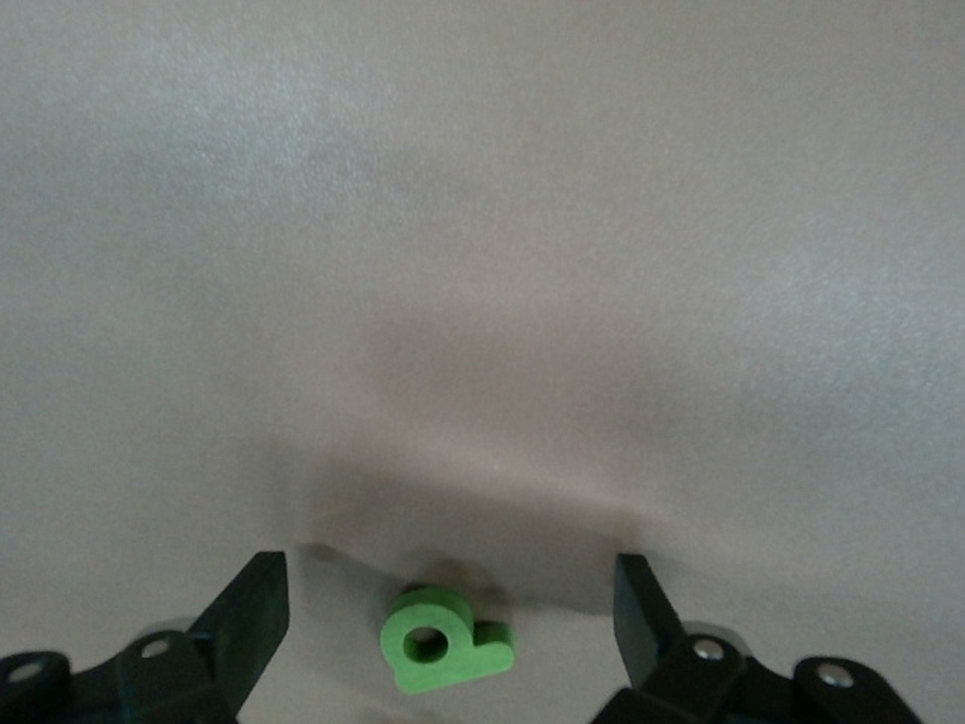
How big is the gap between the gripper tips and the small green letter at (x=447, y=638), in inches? 0.5in
